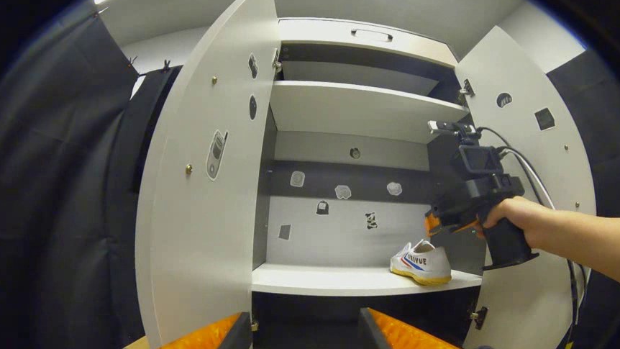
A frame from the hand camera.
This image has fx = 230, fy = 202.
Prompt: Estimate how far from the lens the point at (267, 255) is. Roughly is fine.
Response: 586 mm

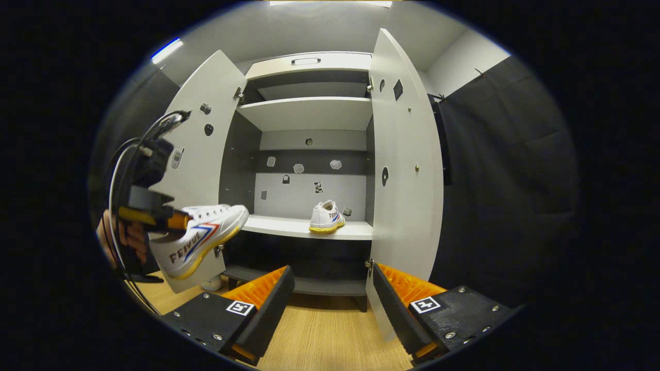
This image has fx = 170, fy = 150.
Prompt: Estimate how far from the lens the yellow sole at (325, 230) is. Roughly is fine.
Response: 408 mm

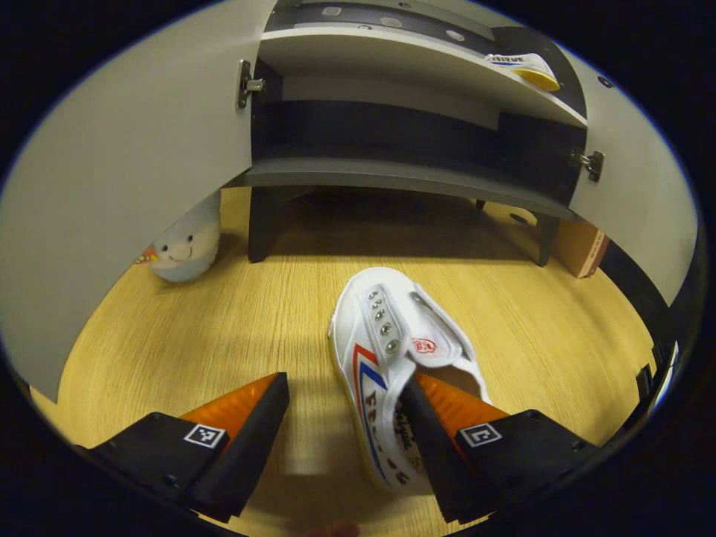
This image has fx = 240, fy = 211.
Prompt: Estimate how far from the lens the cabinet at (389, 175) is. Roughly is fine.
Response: 271 mm

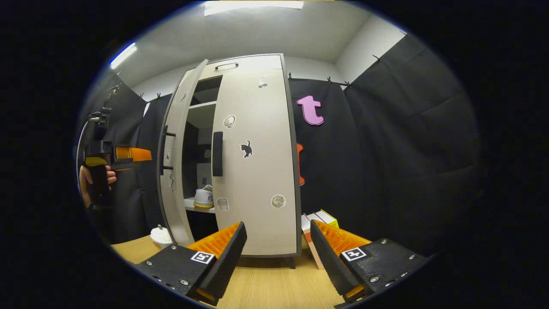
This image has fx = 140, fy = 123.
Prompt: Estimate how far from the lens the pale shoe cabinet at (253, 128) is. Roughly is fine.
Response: 416 mm

